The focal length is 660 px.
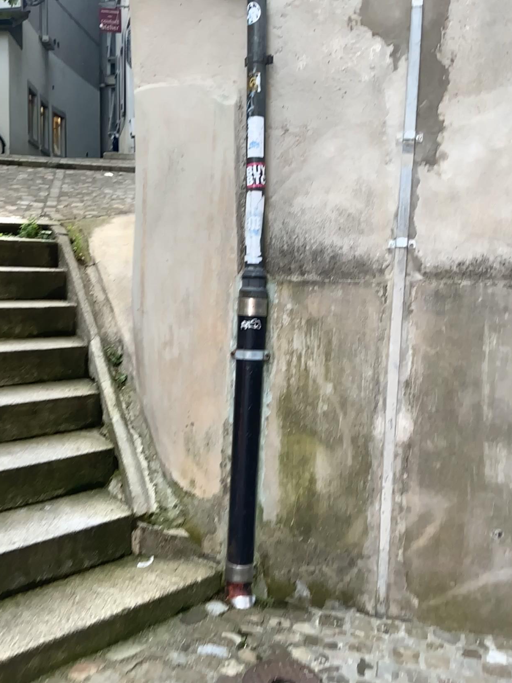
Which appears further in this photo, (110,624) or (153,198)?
(153,198)

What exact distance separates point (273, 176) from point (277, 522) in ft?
4.55

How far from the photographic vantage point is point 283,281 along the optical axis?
8.66 ft

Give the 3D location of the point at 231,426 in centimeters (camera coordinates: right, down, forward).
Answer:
(-10, 34, 260)

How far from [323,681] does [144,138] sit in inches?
86.2

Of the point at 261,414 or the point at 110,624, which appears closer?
the point at 110,624

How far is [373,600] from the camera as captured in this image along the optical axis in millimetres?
2518

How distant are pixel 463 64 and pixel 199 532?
6.84ft

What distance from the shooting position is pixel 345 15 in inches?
101

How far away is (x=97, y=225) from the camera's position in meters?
4.66

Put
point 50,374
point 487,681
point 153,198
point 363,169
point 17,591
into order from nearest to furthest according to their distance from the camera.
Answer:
1. point 487,681
2. point 17,591
3. point 363,169
4. point 153,198
5. point 50,374

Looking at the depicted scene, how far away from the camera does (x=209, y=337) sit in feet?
8.82

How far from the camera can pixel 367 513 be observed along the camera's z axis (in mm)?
2547

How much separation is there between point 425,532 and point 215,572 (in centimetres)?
84

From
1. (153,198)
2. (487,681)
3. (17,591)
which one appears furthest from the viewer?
(153,198)

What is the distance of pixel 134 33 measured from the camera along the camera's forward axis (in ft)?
9.18

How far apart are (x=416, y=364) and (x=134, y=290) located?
1.23 m

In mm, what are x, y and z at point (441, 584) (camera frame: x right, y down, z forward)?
(694, 912, 2486)

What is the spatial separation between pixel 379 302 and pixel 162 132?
3.79ft

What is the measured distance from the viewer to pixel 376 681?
2117mm

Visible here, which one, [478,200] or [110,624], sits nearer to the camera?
[110,624]

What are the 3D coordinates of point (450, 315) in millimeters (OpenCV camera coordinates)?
(723, -96, 2476)

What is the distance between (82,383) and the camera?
3.27m
